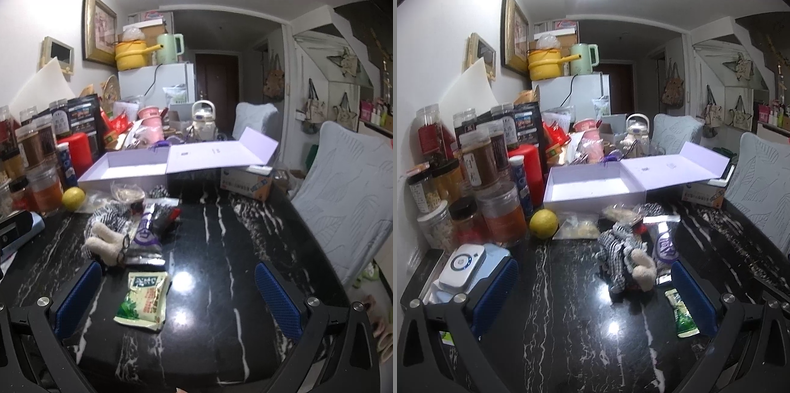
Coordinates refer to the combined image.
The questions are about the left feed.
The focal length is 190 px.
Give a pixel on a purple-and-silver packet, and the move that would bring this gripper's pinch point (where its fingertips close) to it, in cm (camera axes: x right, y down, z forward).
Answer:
(146, 239), offset (-5.9, 1.8, 12.7)

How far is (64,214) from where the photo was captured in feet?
1.169

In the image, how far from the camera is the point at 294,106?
1713mm

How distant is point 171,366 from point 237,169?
0.383 meters

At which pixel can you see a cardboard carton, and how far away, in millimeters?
[246,181], 409 millimeters

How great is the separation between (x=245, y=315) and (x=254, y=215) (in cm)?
21.4

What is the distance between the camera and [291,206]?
0.392 m

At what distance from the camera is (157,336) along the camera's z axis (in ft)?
0.527

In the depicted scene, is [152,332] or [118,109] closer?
[152,332]

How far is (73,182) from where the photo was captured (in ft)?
1.398

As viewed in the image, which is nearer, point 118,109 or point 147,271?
point 147,271

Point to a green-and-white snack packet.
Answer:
[144,299]

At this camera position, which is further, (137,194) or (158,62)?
(158,62)

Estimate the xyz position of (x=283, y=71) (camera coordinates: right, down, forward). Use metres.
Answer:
(1.077, -1.497, 1.685)

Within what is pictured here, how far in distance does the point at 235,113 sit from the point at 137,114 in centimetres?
363.6

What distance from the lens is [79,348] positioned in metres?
0.127

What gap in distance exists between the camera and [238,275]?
240 millimetres

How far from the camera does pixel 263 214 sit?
0.365 metres

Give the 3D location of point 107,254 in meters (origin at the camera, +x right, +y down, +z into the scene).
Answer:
(-0.118, 0.078, 0.222)

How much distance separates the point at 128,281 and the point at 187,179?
1.082 ft

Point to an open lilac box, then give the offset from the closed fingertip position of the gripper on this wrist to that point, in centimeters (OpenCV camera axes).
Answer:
(125,171), offset (-20.9, -12.4, 42.2)
